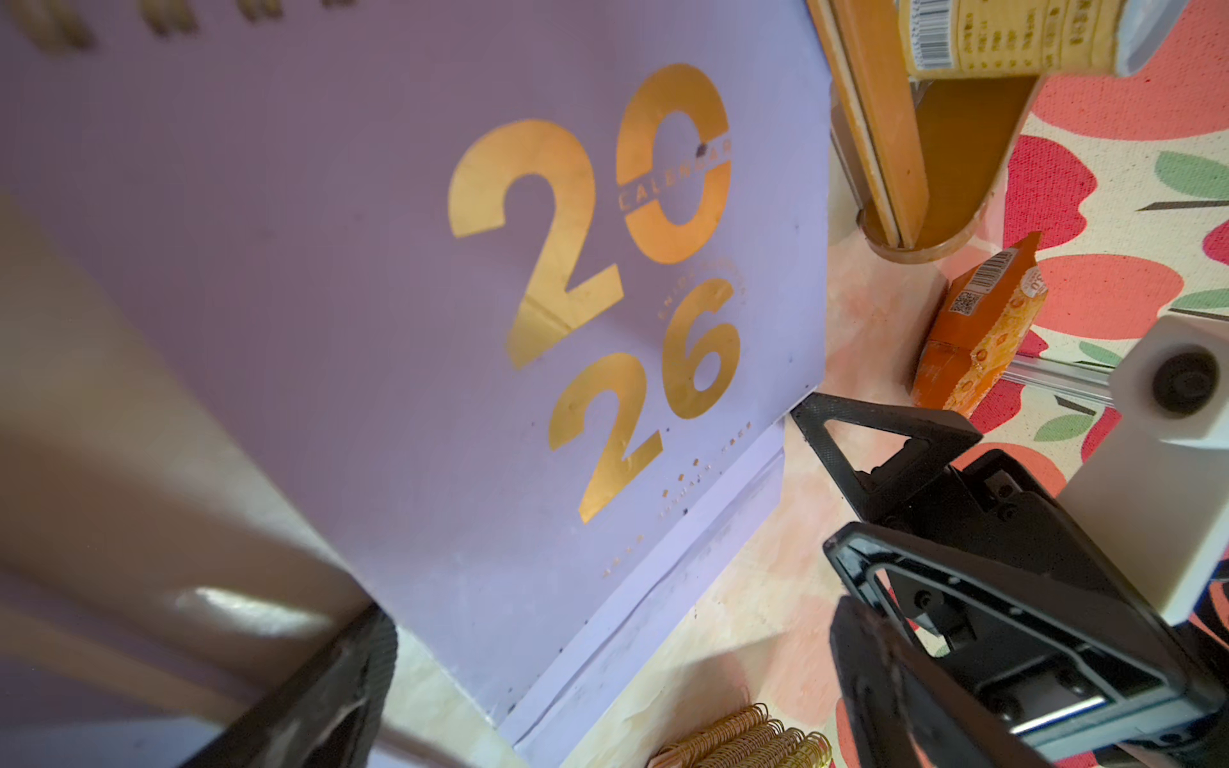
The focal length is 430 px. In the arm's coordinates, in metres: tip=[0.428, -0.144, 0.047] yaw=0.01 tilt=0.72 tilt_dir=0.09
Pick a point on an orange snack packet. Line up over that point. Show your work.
Orange snack packet: pixel (996, 297)
Going straight down, the gripper lands at: (532, 538)
Error right in the picture ~ 0.337 m
Error up in the picture ~ 0.014 m
Picture right, in the arm's axes = (cos(yaw), sin(yaw)) = (cos(0.01), sin(0.01)) = (1.000, 0.010)
Picture up, in the arm's axes = (-sin(yaw), cos(yaw)) = (-0.010, 1.000)
Move = error right * picture right + error up * picture up = 0.337 * (1.000, 0.010) + 0.014 * (-0.010, 1.000) = (0.337, 0.017) m
Goal = tip + move = (0.428, -0.144) + (0.337, 0.017) = (0.765, -0.127) m
Length of the move = sqrt(0.337**2 + 0.017**2) = 0.337 m
Lined up before moving (within 0.02 m)? 0.337 >= 0.02, so no
